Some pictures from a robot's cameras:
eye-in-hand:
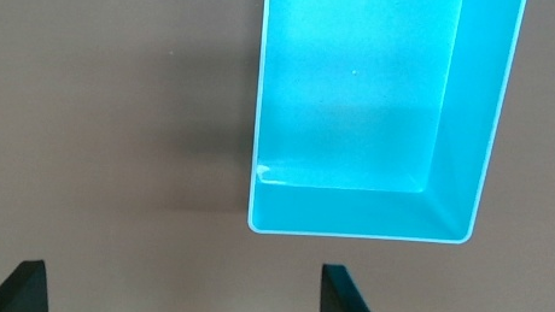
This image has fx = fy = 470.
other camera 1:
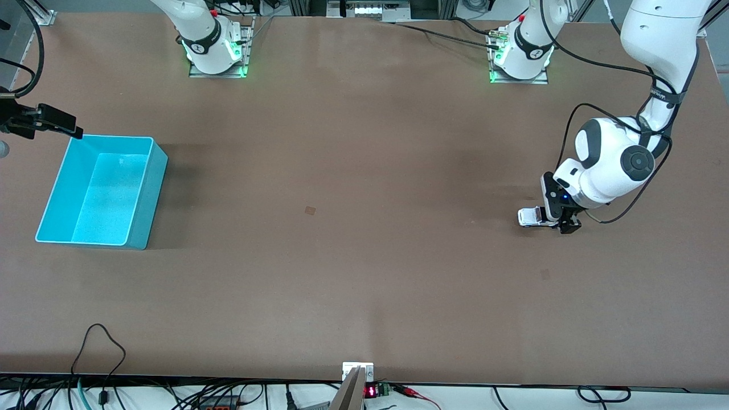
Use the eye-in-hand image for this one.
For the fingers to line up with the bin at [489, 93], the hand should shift 29 centimetres to the right.
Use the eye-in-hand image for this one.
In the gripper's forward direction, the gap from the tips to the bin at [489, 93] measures 31 centimetres.
